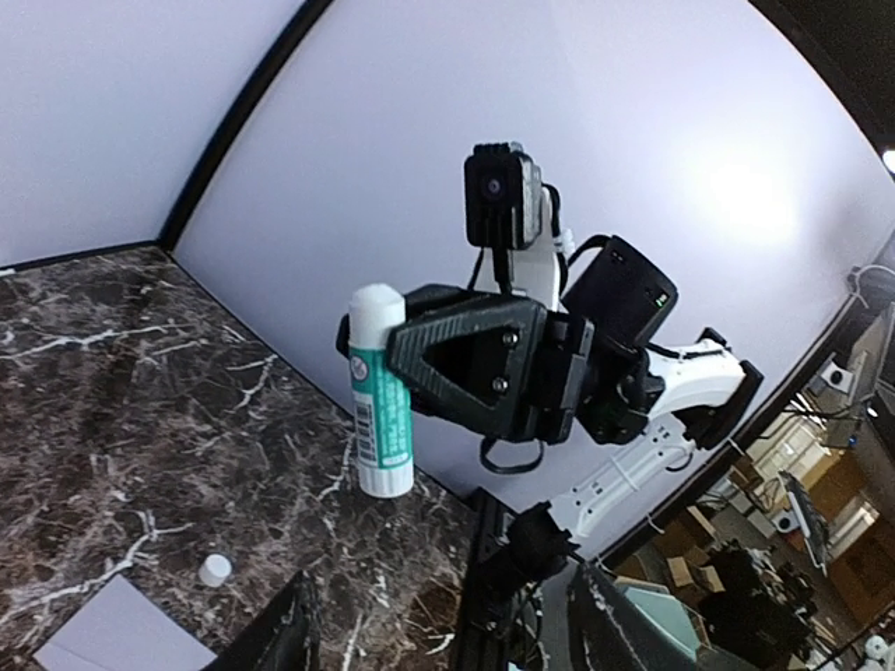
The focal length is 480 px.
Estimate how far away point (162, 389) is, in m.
0.51
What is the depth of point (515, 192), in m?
0.23
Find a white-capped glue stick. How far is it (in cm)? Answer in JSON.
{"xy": [383, 434], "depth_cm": 18.1}
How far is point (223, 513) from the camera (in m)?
0.43
